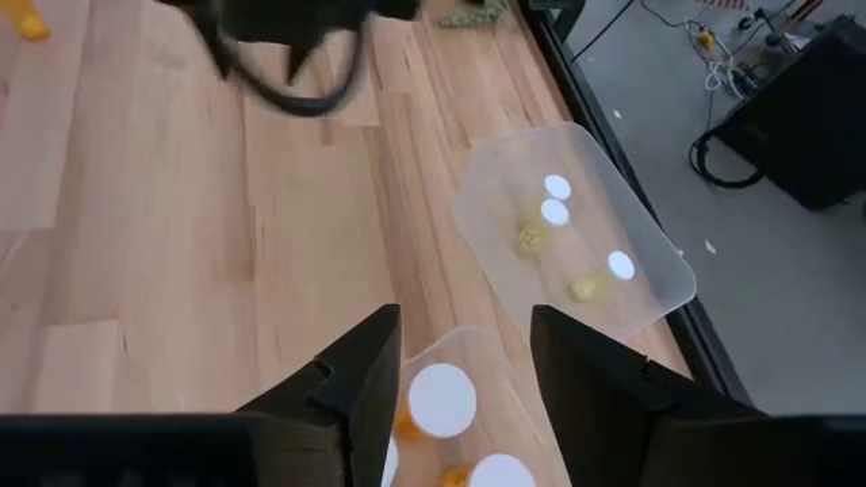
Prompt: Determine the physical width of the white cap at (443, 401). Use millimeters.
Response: 43

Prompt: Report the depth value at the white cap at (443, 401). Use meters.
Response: 0.275

